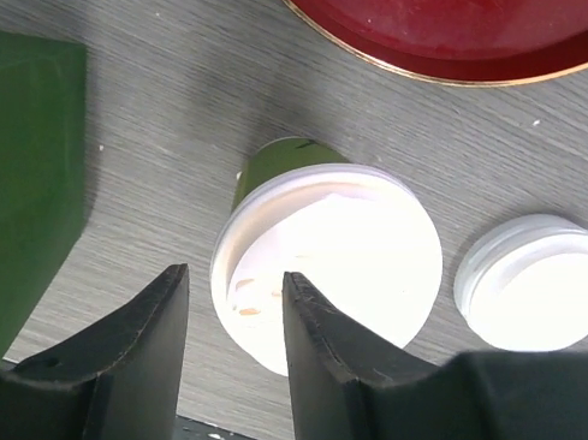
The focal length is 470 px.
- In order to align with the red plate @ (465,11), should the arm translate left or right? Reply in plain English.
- Relative to the gripper, the red plate is on the right.
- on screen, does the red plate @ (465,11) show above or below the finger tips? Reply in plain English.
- In the picture, the red plate @ (465,11) is above the finger tips.
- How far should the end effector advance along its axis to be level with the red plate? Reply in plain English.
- Ignoring sideways offset, the red plate is ahead of the fingertips along the gripper's axis by 157 mm.
